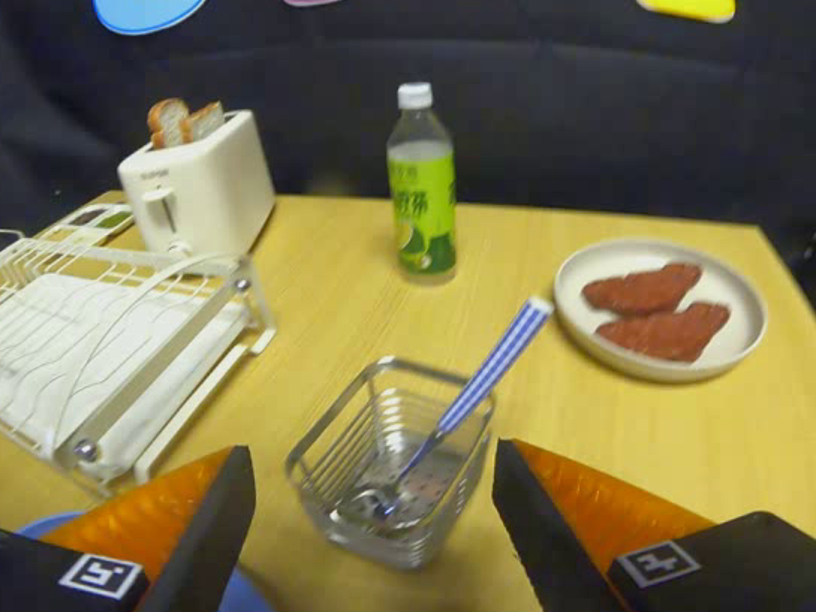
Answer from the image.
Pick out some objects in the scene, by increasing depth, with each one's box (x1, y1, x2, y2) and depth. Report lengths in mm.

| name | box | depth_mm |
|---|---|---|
| blue handled utensil | [359, 298, 554, 519] | 261 |
| brown meat patty | [596, 302, 731, 362] | 334 |
| white plate | [554, 238, 767, 382] | 386 |
| brown meat patty | [582, 262, 702, 316] | 391 |
| green labeled plastic bottle | [386, 82, 458, 284] | 413 |
| white toaster | [118, 111, 275, 256] | 500 |
| bread slice | [148, 99, 190, 148] | 544 |

